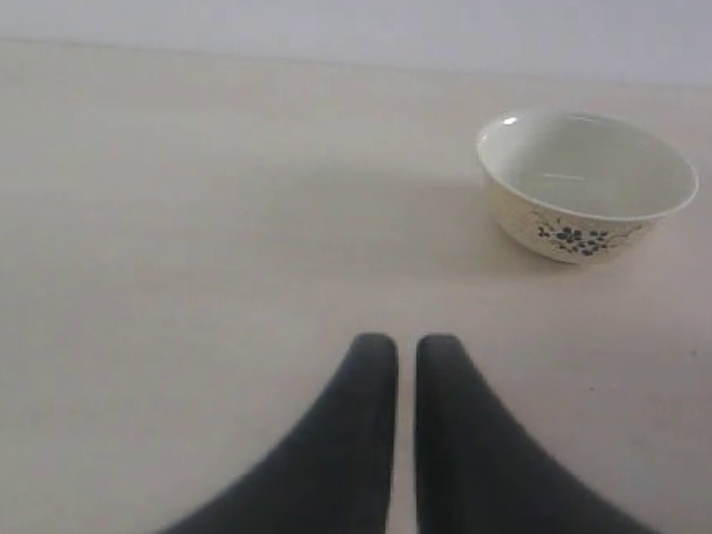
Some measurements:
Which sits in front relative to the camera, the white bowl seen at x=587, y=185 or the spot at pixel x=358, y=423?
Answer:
spot at pixel x=358, y=423
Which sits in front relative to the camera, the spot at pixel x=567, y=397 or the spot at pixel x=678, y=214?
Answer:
spot at pixel x=567, y=397
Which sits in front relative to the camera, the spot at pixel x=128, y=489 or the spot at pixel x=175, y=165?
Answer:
spot at pixel x=128, y=489
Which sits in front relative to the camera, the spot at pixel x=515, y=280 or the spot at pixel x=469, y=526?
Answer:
spot at pixel x=469, y=526
